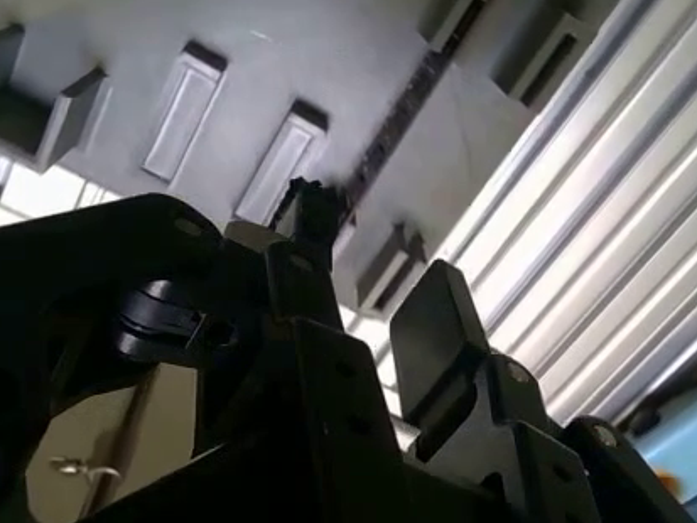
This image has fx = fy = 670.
Prompt: Can you see whether pixel (562, 452) or pixel (348, 140) is farther from the camera?
Response: In this photo, of pixel (562, 452) and pixel (348, 140), the more distant one is pixel (348, 140).

Prompt: Distance of pixel (71, 56) from the lens (inches)?
Response: In camera coordinates, pixel (71, 56) has a depth of 10.4 inches.

Prompt: As seen in the photo, which lies farther from the camera: pixel (373, 388) or pixel (5, 145)?
Response: Comparing how far pixel (373, 388) and pixel (5, 145) are from the camera, the farther is pixel (5, 145).

Prompt: Tell me the distance from the camera to pixel (410, 83). Give it in inches.
Response: The distance between the camera and pixel (410, 83) comes out to 10.7 inches.

Prompt: How far is pixel (360, 198) from me, looking through this camera (inches)?
Response: From the viewpoint of this photo, pixel (360, 198) is 11.5 inches away.

